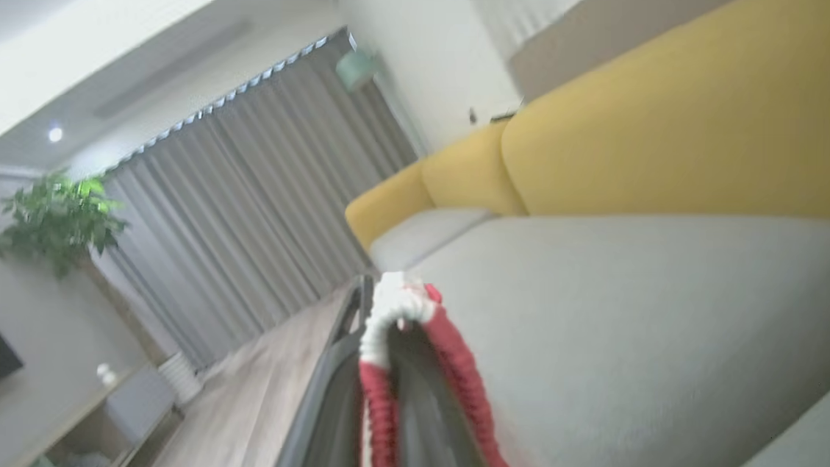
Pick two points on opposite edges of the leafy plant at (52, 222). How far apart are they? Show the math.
Real size ≈ 63.2 cm
Opposite edges: (32, 185), (76, 266)
Apparent size = √((76 - 32)² + (266 - 185)²) = 92 px
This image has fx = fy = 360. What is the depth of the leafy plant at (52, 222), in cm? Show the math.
Depth = focal length · real size / apparent size = 360 · 63.2 / 92 = 247.3 cm
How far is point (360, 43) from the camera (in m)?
3.216
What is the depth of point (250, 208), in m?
3.416
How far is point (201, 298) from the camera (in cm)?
345.5
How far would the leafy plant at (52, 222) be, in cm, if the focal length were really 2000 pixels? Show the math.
Depth = focal length · real size / apparent size = 2000 · 63.2 / 92 = 1373.9 cm
